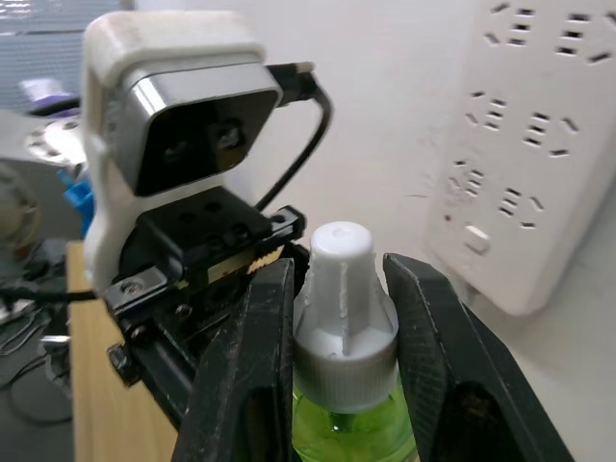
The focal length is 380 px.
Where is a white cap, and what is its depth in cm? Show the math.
Location: (345, 320)
Edges: (346, 222), (346, 412)
Size in pixels = 412 - 222 = 190 px
Physical size ~ 4.4 cm
Distance from the camera = focal length * physical size / size in pixels = 380 * 4.4 / 190 = 8.8 cm
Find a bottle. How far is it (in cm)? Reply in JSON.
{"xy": [349, 404], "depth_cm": 8.6}
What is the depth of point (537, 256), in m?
0.20
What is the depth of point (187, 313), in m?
0.13
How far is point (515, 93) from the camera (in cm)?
18.5
